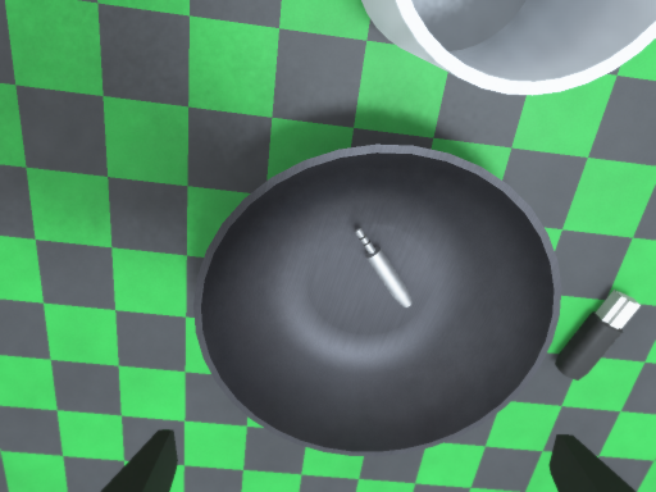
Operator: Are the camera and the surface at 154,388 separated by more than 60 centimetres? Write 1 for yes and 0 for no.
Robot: 0
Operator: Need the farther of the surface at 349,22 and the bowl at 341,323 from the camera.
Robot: The bowl at 341,323.
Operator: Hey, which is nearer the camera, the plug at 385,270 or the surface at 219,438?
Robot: The plug at 385,270.
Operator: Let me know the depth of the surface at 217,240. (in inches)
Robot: 7.6 inches.
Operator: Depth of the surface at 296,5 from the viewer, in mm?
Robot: 194 millimetres.
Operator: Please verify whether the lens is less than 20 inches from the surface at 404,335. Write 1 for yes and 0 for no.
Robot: 1
